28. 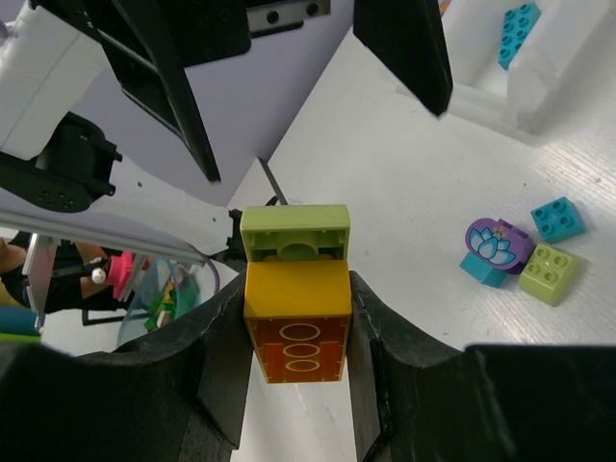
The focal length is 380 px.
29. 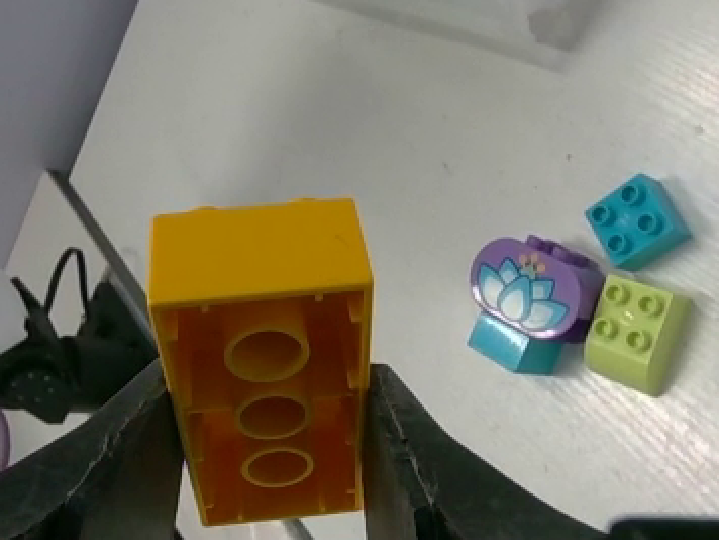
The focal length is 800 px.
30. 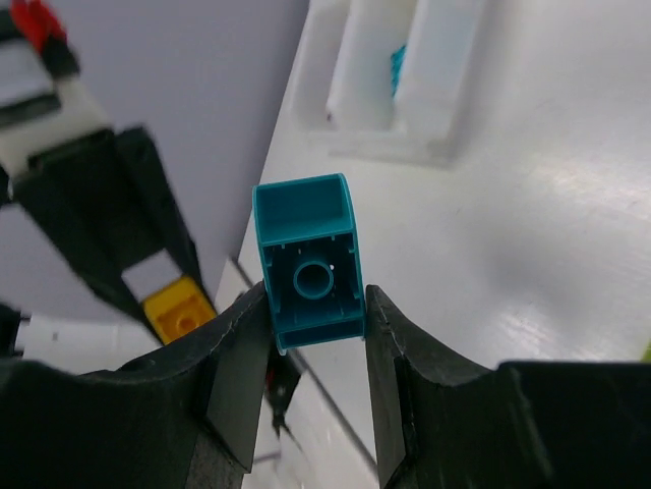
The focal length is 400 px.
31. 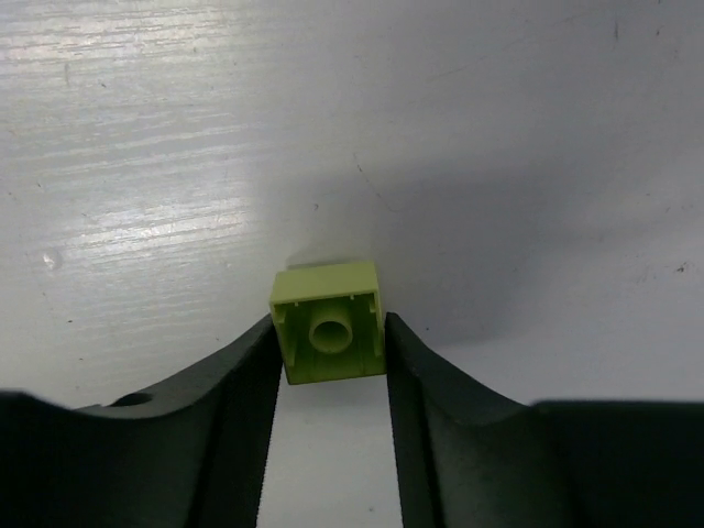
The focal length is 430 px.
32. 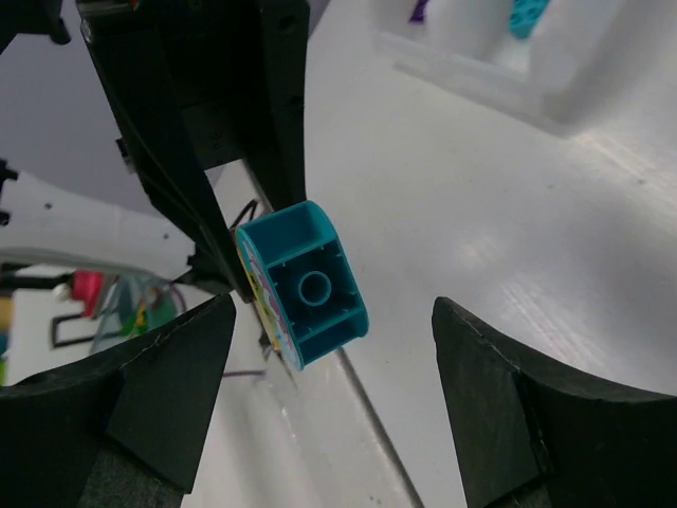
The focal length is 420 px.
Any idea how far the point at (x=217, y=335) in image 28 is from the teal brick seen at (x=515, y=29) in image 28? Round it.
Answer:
The teal brick seen at (x=515, y=29) in image 28 lies at a distance from the point at (x=217, y=335) in image 28 of about 48 centimetres.
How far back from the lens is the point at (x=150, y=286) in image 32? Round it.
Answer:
The point at (x=150, y=286) in image 32 lies at roughly 90 centimetres from the camera.
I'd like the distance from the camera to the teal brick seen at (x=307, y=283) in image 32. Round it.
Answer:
In camera coordinates, the teal brick seen at (x=307, y=283) in image 32 has a depth of 16 centimetres.
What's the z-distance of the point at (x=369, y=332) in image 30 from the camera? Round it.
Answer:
Looking through the camera, the point at (x=369, y=332) in image 30 is about 12 centimetres away.
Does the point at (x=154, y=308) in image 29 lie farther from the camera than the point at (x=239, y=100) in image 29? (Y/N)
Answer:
N
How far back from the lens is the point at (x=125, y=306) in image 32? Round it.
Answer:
Along the camera's viewing axis, the point at (x=125, y=306) in image 32 is 102 centimetres out.
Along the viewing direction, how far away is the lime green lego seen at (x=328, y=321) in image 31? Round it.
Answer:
Along the camera's viewing axis, the lime green lego seen at (x=328, y=321) in image 31 is 12 centimetres out.
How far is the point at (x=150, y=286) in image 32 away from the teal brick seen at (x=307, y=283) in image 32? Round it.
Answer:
The real-world distance between the point at (x=150, y=286) in image 32 and the teal brick seen at (x=307, y=283) in image 32 is approximately 85 centimetres.
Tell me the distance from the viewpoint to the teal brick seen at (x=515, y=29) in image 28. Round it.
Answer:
From where the picture was taken, the teal brick seen at (x=515, y=29) in image 28 is about 41 centimetres away.
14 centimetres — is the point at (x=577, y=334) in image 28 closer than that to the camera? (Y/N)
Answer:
N
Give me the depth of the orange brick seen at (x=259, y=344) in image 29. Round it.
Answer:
Judging by eye, the orange brick seen at (x=259, y=344) in image 29 is 12 centimetres from the camera.
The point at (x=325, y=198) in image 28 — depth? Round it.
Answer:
The point at (x=325, y=198) in image 28 has a depth from the camera of 65 centimetres.
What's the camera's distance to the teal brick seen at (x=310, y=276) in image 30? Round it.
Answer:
Judging by eye, the teal brick seen at (x=310, y=276) in image 30 is 14 centimetres from the camera.
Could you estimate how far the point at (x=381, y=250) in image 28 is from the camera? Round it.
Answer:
Seen from the camera, the point at (x=381, y=250) in image 28 lies at a depth of 52 centimetres.
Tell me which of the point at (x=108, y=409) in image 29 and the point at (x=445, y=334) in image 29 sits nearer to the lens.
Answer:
Between the point at (x=108, y=409) in image 29 and the point at (x=445, y=334) in image 29, the one more in the foreground is the point at (x=108, y=409) in image 29.
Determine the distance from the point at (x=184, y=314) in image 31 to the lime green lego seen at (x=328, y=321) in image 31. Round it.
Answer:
A straight line from the point at (x=184, y=314) in image 31 to the lime green lego seen at (x=328, y=321) in image 31 would be 6 centimetres long.
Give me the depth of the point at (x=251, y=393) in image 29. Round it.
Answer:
The distance between the lens and the point at (x=251, y=393) in image 29 is 13 centimetres.
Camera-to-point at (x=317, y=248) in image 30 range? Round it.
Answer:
The point at (x=317, y=248) in image 30 sits 13 centimetres from the camera.
